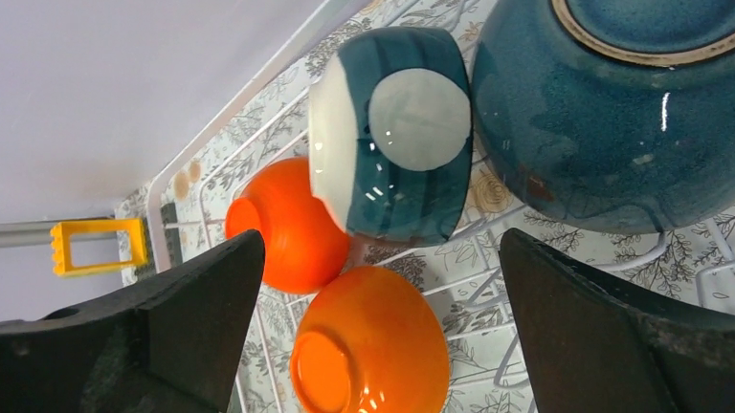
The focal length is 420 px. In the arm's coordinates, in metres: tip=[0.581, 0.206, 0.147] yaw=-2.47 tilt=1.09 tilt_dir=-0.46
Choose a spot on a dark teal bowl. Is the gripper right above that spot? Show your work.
Dark teal bowl: at (629, 83)
Going straight down, the gripper lands at: (449, 232)
Gap right in the picture ≈ 0.077 m
Gap up in the picture ≈ 0.046 m
Picture right, in the arm's axes = (cos(yaw), sin(yaw)) = (cos(-2.47), sin(-2.47)) = (-0.783, -0.622)
Picture up, in the arm's axes = (-sin(yaw), cos(yaw)) = (0.622, -0.783)
Move = gap right × picture right + gap up × picture up = 0.077 × (-0.783, -0.622) + 0.046 × (0.622, -0.783) = (-0.032, -0.084) m
Target = tip + move = (0.581, 0.206) + (-0.032, -0.084) = (0.549, 0.122) m
Length of the move = √((-0.032)² + (-0.084)²) = 0.090 m
Lined up (within 0.02 m)? 0.090 ≥ 0.02, so no
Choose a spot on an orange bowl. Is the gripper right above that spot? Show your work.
Orange bowl: at (369, 365)
Going straight down, the gripper lands at: (449, 232)
Gap right in the picture ≈ -0.064 m
Gap up in the picture ≈ -0.078 m
Picture right, in the arm's axes = (cos(yaw), sin(yaw)) = (cos(-2.47), sin(-2.47)) = (-0.783, -0.622)
Picture up, in the arm's axes = (-sin(yaw), cos(yaw)) = (0.622, -0.783)
Move = gap right × picture right + gap up × picture up = -0.064 × (-0.783, -0.622) + (-0.078) × (0.622, -0.783) = (0.002, 0.101) m
Target = tip + move = (0.581, 0.206) + (0.002, 0.101) = (0.583, 0.307) m
Length of the move = √(0.002² + 0.101²) = 0.101 m
Lined up (within 0.02 m)? 0.101 ≥ 0.02, so no
